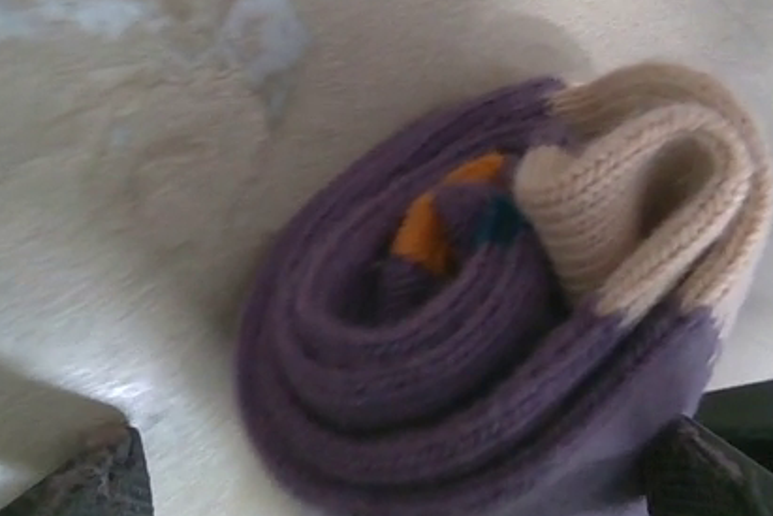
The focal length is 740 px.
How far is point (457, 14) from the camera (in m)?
0.11
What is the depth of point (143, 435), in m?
0.10
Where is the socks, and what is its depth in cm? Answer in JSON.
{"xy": [486, 322], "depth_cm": 8.4}
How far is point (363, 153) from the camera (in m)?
0.11
